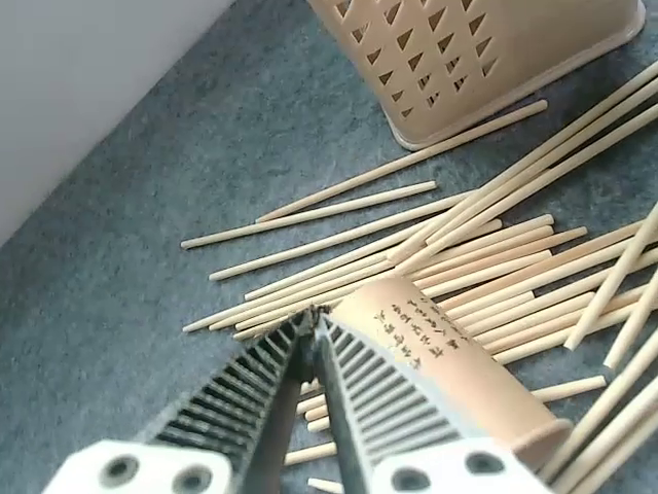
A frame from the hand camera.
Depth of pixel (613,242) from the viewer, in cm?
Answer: 21.1cm
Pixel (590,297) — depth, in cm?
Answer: 20.8cm
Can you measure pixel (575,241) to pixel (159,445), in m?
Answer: 0.207m
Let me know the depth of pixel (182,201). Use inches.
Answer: 14.7in
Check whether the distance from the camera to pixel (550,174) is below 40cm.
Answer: Yes
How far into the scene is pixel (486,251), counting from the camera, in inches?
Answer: 9.4in
